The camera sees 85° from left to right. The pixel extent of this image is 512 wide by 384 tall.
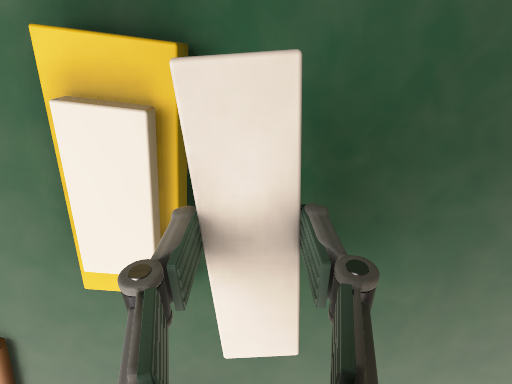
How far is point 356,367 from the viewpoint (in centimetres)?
6.9

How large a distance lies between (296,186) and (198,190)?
45 mm

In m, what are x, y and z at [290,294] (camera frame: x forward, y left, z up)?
(0.158, -0.019, -0.058)

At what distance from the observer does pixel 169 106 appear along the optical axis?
19.2cm

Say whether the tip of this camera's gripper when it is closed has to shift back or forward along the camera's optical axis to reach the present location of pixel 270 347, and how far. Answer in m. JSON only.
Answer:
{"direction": "forward", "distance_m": 0.045}

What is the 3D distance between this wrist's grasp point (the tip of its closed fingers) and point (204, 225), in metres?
0.02

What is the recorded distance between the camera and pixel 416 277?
0.31 m

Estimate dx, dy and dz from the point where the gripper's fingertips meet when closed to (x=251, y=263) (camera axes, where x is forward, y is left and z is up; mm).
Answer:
(13, 0, -15)

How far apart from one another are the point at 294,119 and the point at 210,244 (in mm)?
74

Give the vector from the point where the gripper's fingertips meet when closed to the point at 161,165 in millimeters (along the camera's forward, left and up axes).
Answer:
(77, 69, 43)

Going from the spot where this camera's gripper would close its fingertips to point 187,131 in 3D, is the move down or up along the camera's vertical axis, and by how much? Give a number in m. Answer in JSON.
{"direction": "up", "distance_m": 0.048}

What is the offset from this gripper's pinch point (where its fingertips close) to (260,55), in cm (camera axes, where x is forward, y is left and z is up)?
(-3.1, -0.4, 7.3)

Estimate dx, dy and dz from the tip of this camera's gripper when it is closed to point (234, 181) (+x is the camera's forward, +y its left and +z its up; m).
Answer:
(-0.008, 0.007, 0.028)

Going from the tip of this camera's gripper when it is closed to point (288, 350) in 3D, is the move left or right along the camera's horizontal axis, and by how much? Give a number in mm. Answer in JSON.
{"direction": "right", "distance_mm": 24}

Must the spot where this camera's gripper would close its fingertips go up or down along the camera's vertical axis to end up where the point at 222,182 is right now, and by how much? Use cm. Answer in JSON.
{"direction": "up", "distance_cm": 2.7}

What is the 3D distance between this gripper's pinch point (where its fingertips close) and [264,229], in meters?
0.009

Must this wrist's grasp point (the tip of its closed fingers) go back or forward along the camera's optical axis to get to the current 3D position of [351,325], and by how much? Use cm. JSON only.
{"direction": "back", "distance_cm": 5.6}

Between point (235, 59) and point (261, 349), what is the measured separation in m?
0.17

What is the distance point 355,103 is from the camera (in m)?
0.23

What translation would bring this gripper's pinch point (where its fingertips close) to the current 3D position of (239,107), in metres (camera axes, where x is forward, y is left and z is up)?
(-0.023, 0.004, 0.057)
